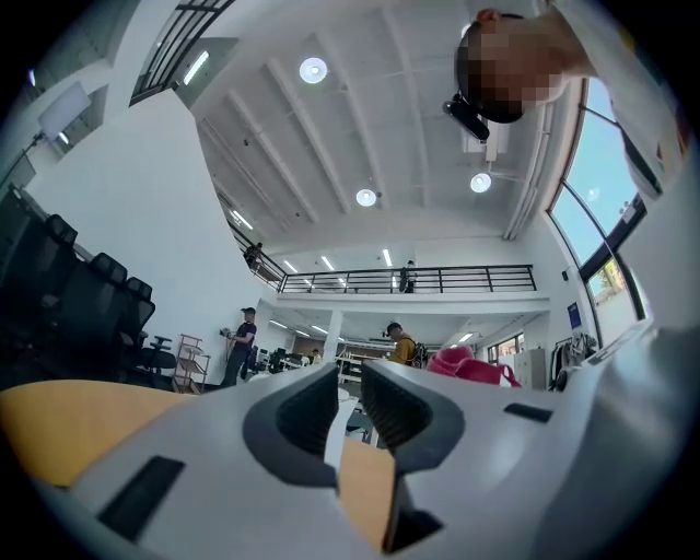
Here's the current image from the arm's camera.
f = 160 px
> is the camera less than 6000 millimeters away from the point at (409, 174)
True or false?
True.
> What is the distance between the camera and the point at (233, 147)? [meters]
Approximately 3.860 meters.
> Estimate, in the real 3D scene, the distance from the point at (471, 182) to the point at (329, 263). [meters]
Approximately 5.637 meters.
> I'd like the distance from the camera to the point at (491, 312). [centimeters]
Approximately 341.2 centimeters.
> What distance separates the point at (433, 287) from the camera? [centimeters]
Approximately 446.0 centimeters.
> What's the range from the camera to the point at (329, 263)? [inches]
Approximately 260.1 inches.
